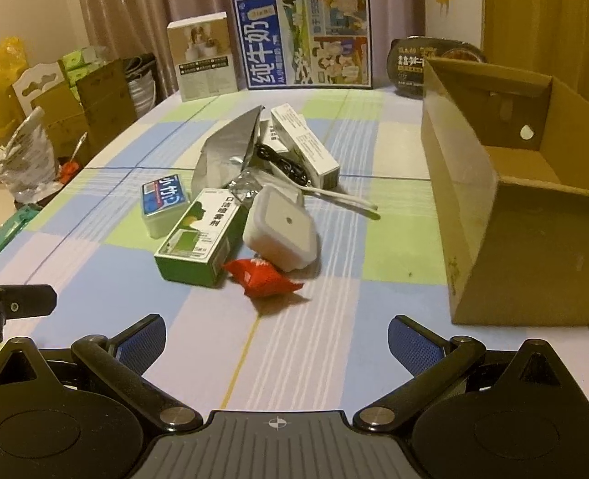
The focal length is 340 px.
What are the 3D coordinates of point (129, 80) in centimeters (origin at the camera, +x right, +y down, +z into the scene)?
(-76.6, -74.3, 133.6)

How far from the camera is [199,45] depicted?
629mm

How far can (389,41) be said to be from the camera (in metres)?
1.318

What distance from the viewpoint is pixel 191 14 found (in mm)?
1374

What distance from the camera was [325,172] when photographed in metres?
0.367

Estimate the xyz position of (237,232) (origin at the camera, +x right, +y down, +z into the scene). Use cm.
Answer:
(-5.6, -0.7, 33.1)

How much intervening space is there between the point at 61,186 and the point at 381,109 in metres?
1.019

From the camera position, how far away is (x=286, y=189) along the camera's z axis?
1.176 feet

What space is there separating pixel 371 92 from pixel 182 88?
16.35 inches

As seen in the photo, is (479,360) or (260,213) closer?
(479,360)

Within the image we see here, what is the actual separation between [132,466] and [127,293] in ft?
0.944

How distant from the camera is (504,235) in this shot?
180mm

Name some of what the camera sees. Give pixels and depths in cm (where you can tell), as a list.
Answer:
- white square case (280, 231): 27.7 cm
- open cardboard box (519, 194): 16.0 cm
- green box (201, 235): 30.4 cm
- black cable (283, 162)
- blue-labelled clear box (164, 203)
- long white box (305, 144): 38.5 cm

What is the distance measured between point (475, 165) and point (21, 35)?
2.056 m

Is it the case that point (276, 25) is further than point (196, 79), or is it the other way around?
point (196, 79)

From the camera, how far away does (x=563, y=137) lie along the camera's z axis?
0.354 metres

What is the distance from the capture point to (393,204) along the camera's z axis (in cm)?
36.9

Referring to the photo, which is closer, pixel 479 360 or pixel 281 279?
pixel 479 360
